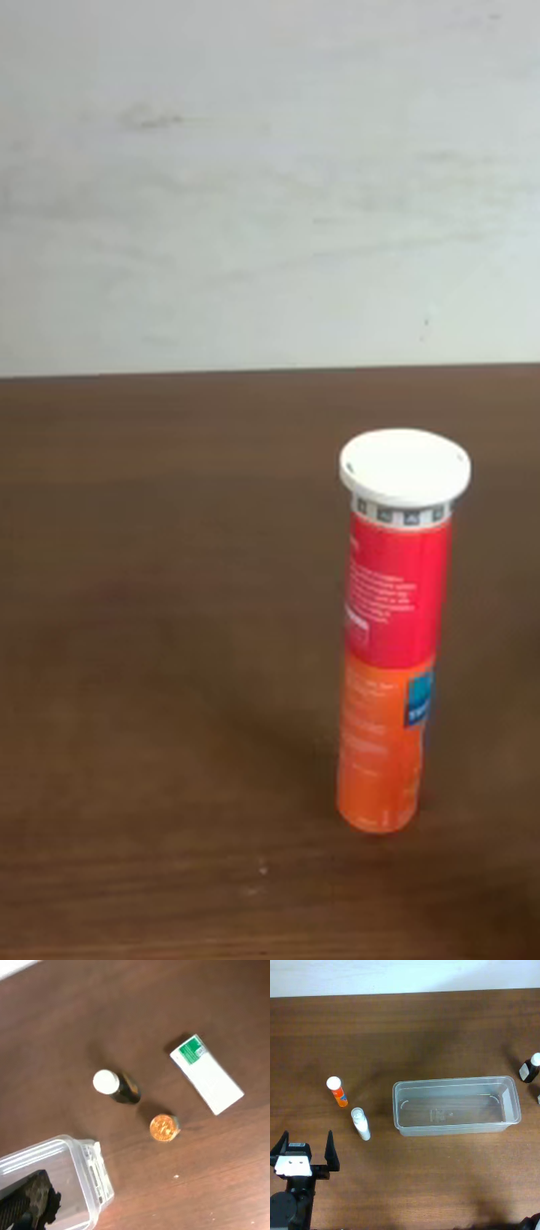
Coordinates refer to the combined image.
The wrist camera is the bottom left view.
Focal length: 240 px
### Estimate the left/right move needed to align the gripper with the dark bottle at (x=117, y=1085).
Left 67 mm.

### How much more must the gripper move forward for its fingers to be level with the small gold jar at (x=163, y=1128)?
Around 238 mm.

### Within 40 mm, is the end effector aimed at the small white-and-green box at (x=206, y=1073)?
No.

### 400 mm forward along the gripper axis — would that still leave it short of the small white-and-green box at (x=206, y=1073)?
No.

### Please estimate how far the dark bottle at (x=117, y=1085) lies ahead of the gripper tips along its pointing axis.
Around 223 mm.

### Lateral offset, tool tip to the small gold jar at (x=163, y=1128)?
Left 7 mm.

